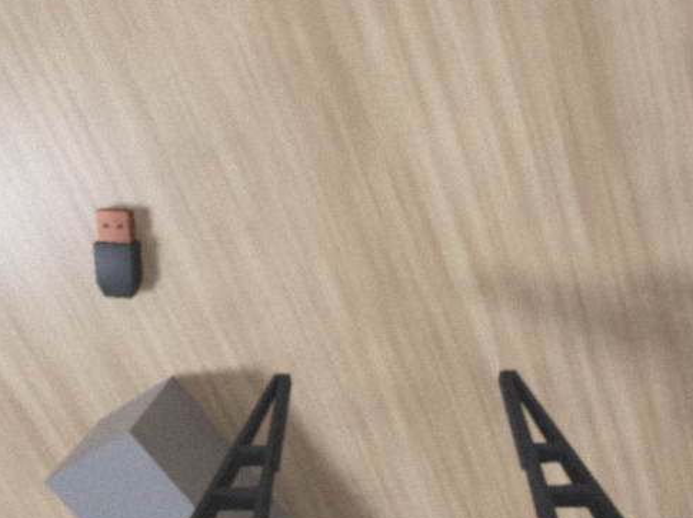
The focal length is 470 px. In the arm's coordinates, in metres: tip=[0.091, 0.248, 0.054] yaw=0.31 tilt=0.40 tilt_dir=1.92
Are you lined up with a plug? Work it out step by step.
Plug: at (117, 254)
Going straight down, the gripper lands at: (388, 297)
Gap right in the image ~ -0.100 m
Gap up in the image ~ 0.020 m
Image right, in the arm's axes = (cos(yaw), sin(yaw)) = (cos(0.31), sin(0.31)) = (0.952, 0.305)
Image up, in the arm's axes = (-sin(yaw), cos(yaw)) = (-0.305, 0.952)
Move = gap right * image right + gap up * image up = -0.100 * (0.952, 0.305) + 0.020 * (-0.305, 0.952) = (-0.101, -0.011) m
Target = tip + move = (0.091, 0.248) + (-0.101, -0.011) = (-0.010, 0.237) m
Length of the move = sqrt((-0.101)**2 + (-0.011)**2) = 0.102 m
Lined up (within 0.02 m)? 0.102 >= 0.02, so no
